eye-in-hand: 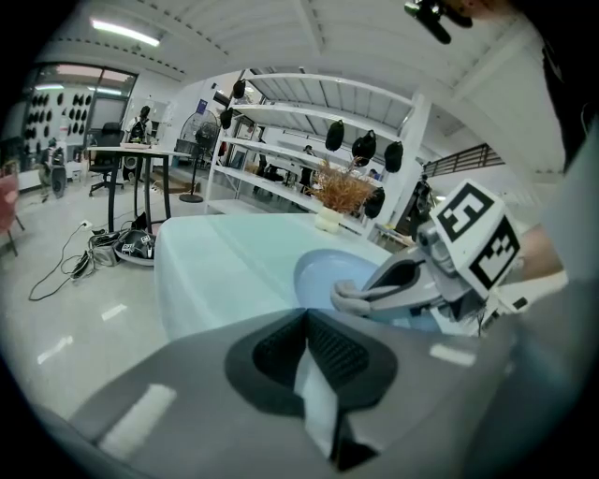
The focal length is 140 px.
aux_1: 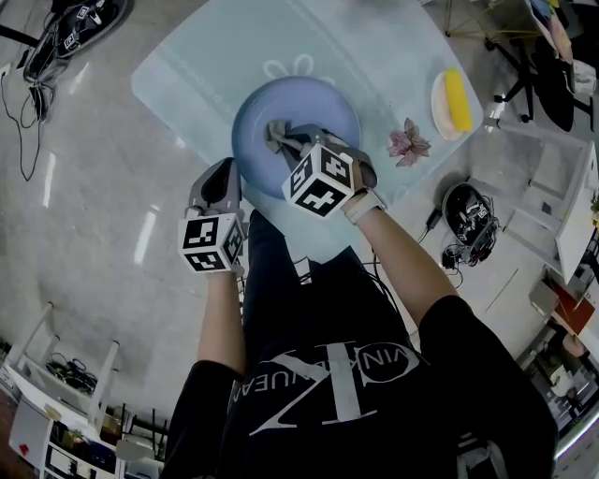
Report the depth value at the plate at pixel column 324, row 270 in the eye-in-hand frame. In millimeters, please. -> 239 millimeters.
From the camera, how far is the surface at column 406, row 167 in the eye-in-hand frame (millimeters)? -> 1261 millimeters.
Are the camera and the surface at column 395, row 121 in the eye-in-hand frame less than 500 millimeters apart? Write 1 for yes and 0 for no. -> 0
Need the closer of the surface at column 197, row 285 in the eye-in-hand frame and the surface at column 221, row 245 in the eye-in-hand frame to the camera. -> The surface at column 197, row 285 in the eye-in-hand frame.
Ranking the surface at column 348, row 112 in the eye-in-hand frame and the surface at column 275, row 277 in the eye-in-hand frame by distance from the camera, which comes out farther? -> The surface at column 348, row 112 in the eye-in-hand frame.
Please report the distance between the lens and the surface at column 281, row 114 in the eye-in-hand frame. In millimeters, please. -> 1228 millimeters.
